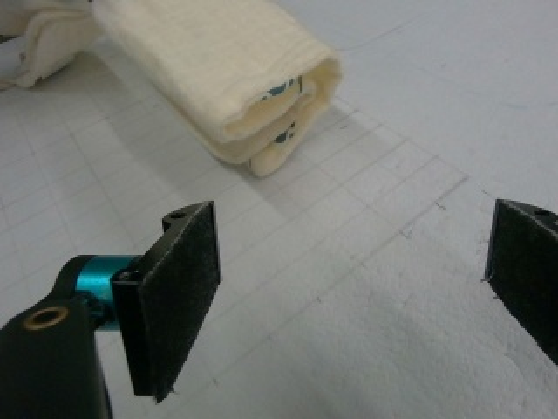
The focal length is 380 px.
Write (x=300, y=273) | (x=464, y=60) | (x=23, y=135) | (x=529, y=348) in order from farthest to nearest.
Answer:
(x=23, y=135)
(x=464, y=60)
(x=300, y=273)
(x=529, y=348)

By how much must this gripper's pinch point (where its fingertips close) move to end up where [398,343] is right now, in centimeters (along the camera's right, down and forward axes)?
(2.4, 4.2, 2.2)

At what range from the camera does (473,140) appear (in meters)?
0.191

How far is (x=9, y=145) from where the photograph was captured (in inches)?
10.31

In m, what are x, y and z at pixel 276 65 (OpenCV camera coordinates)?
(-0.001, -0.060, 0.159)

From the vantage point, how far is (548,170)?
0.170m

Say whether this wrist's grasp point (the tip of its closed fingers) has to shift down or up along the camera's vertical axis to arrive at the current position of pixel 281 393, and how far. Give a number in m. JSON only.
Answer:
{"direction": "down", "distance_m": 0.057}

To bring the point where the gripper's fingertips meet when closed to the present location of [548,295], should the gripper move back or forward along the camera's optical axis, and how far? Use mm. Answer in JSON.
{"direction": "back", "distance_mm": 36}

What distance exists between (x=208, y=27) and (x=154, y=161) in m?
0.085

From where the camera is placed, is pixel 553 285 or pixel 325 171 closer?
pixel 553 285

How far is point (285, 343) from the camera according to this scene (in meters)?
0.141

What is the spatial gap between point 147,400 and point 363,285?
0.288 feet

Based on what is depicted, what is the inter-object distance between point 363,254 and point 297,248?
29mm

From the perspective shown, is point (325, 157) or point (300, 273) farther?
point (325, 157)

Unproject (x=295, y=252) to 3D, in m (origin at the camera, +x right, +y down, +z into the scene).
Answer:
(0.008, 0.019, 0.167)

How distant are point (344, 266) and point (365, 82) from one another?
0.138 metres

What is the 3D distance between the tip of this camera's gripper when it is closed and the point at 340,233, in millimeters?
59

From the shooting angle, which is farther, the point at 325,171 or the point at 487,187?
the point at 325,171

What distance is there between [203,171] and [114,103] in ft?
0.363

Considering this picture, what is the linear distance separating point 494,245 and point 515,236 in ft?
0.043

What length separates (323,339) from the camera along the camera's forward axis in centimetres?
13.9

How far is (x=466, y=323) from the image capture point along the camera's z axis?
0.133 metres

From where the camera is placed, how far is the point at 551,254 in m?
0.074

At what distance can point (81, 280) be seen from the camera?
0.249ft

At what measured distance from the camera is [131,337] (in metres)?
0.069

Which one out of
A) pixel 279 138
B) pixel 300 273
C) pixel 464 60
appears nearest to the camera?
pixel 300 273

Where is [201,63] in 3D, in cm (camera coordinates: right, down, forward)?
(-3.2, -6.1, 16.3)
